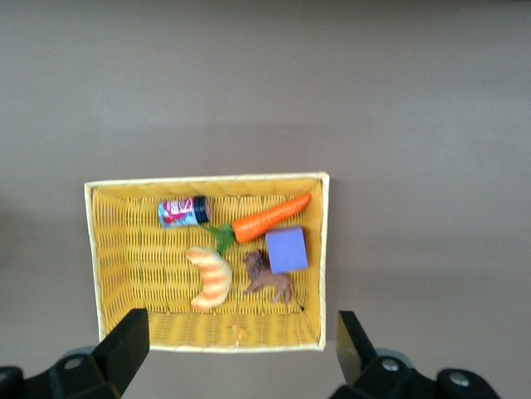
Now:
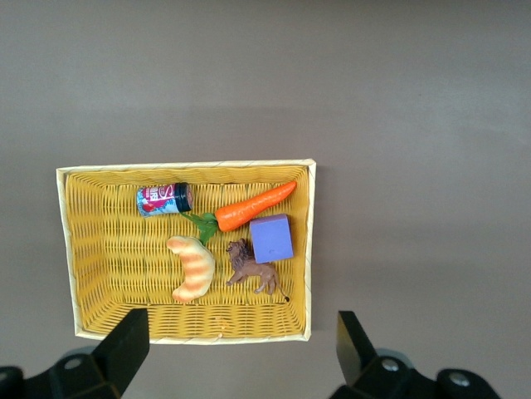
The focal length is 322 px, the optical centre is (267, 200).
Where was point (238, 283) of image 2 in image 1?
[254, 293]
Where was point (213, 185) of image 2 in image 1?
[230, 198]
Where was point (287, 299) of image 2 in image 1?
[302, 308]
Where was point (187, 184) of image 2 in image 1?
[205, 197]
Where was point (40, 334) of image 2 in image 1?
[66, 340]
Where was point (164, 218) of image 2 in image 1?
[184, 229]
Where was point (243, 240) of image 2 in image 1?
[259, 251]
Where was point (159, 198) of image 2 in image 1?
[179, 210]
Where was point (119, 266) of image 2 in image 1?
[141, 275]
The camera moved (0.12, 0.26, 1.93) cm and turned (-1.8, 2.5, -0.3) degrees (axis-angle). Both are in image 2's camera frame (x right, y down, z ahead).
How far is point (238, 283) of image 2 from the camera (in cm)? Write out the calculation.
Match in image 1: (254, 293)
Lens distortion: small
With the camera's turn undone = (254, 293) rotated by (1.8, -2.5, 0.3) degrees = (240, 282)
Disparity in x = 240 - 238 = 2 px, too small to triangulate
Estimated depth ≈ 55.2 cm
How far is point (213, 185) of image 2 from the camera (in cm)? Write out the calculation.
Match in image 1: (230, 198)
Lens distortion: small
With the camera's turn undone = (230, 198) rotated by (1.8, -2.5, 0.3) degrees = (216, 188)
Disparity in x = 216 - 213 = 3 px, too small to triangulate
Estimated depth ≈ 53.8 cm
